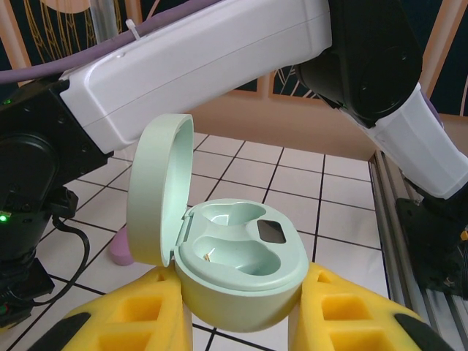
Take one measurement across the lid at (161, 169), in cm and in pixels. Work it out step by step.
True size ≈ 4.0 cm
Endpoints: (149, 263), (169, 114)
Size in the image = √((169 − 149)² + (263 − 114)²) = 150 px
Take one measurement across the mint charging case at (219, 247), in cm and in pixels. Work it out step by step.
True size ≈ 5.5 cm
Endpoints: (134, 158), (285, 317)
Size in the image = √((285 − 134)² + (317 − 158)²) = 219 px
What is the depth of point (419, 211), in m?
0.45
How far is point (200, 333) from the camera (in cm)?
32.5
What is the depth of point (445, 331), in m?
0.34
